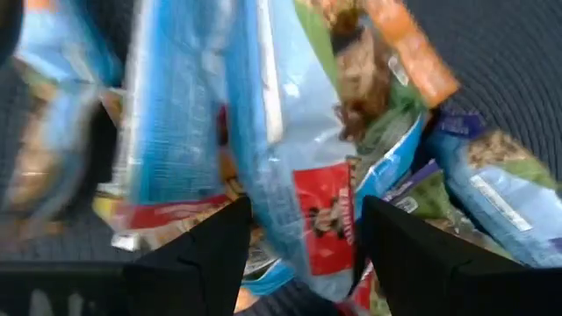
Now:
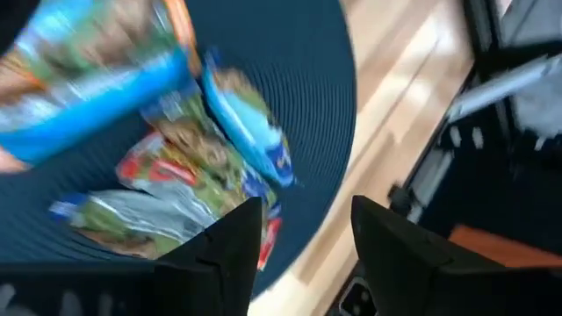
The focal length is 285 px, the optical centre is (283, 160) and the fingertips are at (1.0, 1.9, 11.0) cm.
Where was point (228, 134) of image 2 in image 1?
[488, 229]
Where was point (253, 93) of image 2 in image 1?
[526, 159]
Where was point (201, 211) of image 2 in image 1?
out of view
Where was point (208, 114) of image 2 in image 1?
[455, 204]
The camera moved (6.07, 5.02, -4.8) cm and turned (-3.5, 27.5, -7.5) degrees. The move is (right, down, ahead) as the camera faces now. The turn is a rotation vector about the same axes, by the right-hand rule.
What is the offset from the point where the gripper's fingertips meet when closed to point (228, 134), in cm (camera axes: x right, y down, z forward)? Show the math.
Same point in image 1: (488, 229)
Lens distortion: small
With the camera's turn undone = (488, 229) rotated by (3.5, -27.5, 7.5) degrees = (316, 214)
Parallax in x = 316 - 228 = 88 px
Pixels from centre = 316 - 283 = 33 px
Depth = (focal length * move right - pixels from centre * move ahead) / parallax = (285 * 6.07 - 33 * (-4.8)) / 88 = (1729.95 - (-158.4)) / 88 = 1888.35 / 88 = 21.5 cm
Right of the camera = (x - centre x) * depth / focal length = (228 - 283) * 21.5 / 285 = -4.1 cm
Down from the camera = (y - centre y) * depth / focal length = (134 - 160) * 21.5 / 285 = -2.0 cm
Offset = (right, down, depth) - fingertips = (-4.1, -2.0, 21.5) - (1.0, 1.9, 11.0) = (-5.1, -3.9, 10.5) cm
Would the fingertips close on that exact spot? no
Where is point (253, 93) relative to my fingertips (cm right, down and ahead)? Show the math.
Same point in image 1: (526, 159)
Lens distortion: small
With the camera's turn undone = (526, 159) rotated by (3.5, -27.5, 7.5) degrees = (348, 160)
Parallax in x = 348 - 253 = 95 px
Pixels from centre = 348 - 283 = 65 px
Depth = (focal length * move right - pixels from centre * move ahead) / parallax = (285 * 6.07 - 65 * (-4.8)) / 95 = (1729.95 - (-312)) / 95 = 2041.95 / 95 = 21.5 cm
Right of the camera = (x - centre x) * depth / focal length = (253 - 283) * 21.5 / 285 = -2.3 cm
Down from the camera = (y - centre y) * depth / focal length = (93 - 160) * 21.5 / 285 = -5.1 cm
Offset = (right, down, depth) - fingertips = (-2.3, -5.1, 21.5) - (1.0, 1.9, 11.0) = (-3.3, -7.0, 10.5) cm
Would the fingertips close on that exact spot? no
